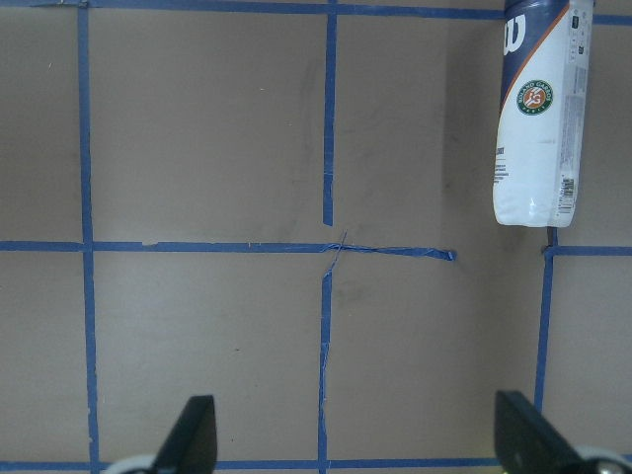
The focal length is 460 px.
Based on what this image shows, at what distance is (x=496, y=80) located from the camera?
0.471 metres

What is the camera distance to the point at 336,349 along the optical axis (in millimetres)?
489

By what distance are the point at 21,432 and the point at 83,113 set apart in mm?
340

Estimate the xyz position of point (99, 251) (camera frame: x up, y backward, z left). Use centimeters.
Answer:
(-1.3, -46.6, 22.2)

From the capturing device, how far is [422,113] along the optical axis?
469mm

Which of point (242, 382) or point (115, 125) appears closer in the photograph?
point (115, 125)

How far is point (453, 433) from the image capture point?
50.5cm

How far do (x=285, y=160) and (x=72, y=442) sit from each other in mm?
375

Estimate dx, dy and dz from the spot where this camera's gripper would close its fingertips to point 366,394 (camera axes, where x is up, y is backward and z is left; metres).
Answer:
(-0.111, -0.335, -0.041)

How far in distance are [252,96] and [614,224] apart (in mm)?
407

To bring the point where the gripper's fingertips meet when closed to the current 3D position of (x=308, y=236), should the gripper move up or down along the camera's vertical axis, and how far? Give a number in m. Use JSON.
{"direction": "up", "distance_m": 0.060}

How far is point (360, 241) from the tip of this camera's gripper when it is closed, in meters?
0.325

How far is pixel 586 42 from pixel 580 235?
19.6 cm

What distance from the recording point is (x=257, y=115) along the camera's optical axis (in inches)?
18.14

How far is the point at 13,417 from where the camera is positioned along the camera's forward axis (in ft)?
1.572

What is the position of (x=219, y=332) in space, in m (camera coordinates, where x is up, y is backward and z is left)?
(-0.098, -0.481, 0.102)

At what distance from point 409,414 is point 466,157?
28.3 cm

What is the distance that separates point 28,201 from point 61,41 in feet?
0.527

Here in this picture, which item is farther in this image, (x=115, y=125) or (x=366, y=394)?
(x=366, y=394)

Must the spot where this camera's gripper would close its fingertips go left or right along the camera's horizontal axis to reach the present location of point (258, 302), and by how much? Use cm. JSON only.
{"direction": "left", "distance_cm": 7.4}

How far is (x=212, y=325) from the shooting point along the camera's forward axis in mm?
480

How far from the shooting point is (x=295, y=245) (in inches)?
18.75

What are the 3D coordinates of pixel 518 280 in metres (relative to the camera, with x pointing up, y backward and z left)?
(-0.046, -0.492, -0.217)

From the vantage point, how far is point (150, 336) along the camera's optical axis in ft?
1.568
